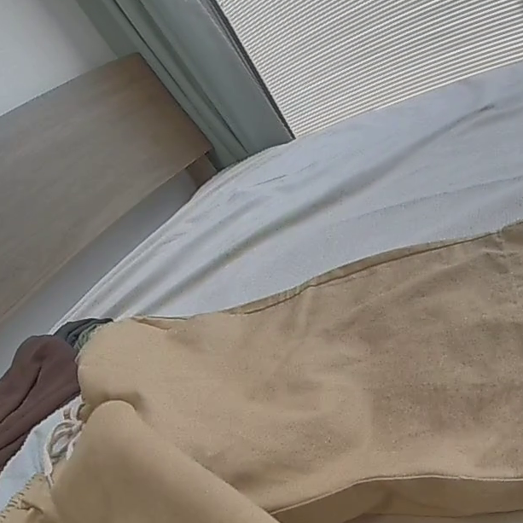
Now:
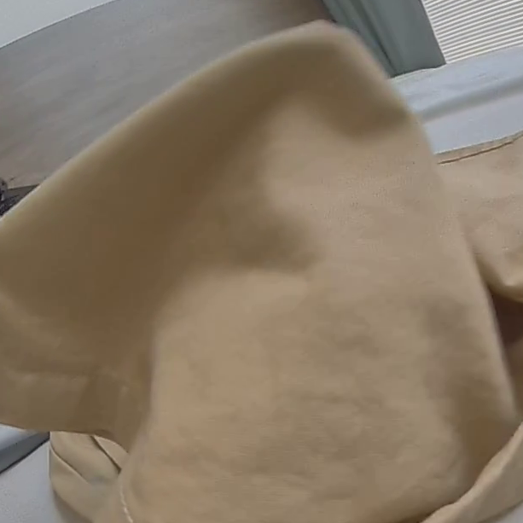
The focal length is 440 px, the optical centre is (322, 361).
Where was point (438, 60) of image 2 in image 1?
[284, 135]
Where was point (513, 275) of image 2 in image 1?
[224, 504]
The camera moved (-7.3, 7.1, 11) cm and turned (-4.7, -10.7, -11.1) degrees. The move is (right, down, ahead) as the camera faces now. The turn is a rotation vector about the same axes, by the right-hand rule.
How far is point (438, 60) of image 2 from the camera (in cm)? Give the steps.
In image 1: (284, 135)
Lens distortion: too large to triangulate
Depth: about 103.3 cm
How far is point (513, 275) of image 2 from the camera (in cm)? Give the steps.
In image 1: (224, 504)
Lens distortion: too large to triangulate
Depth: about 11.5 cm
